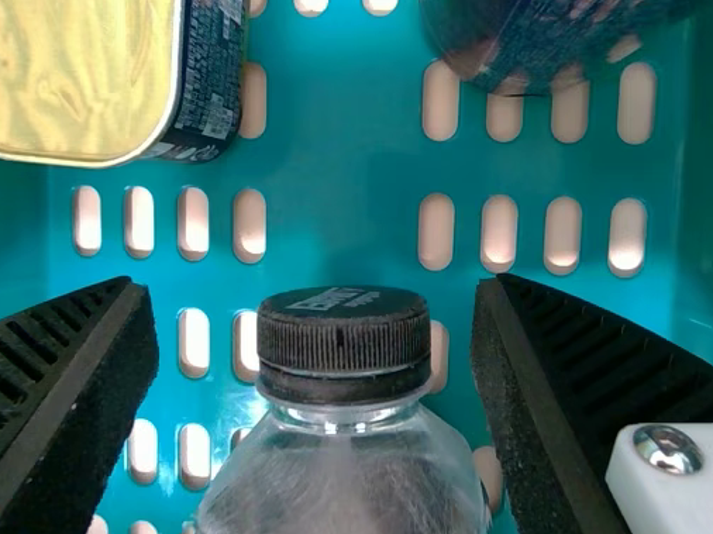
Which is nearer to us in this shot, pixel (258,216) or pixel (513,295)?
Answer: pixel (513,295)
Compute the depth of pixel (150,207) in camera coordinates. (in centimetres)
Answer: 16.8 centimeters
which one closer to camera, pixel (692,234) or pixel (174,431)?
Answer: pixel (692,234)
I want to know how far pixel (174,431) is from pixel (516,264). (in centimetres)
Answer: 12.0 centimeters
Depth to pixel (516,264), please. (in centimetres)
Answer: 16.1 centimeters
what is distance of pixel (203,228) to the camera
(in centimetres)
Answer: 16.8 centimeters
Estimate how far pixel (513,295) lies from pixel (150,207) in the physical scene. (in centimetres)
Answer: 11.4 centimeters
